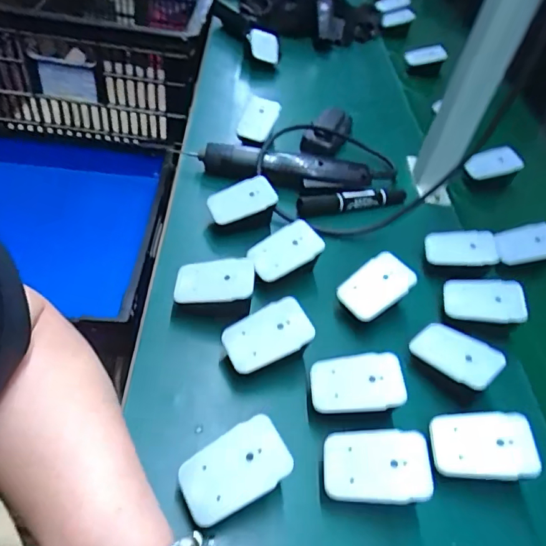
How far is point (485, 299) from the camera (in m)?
0.42
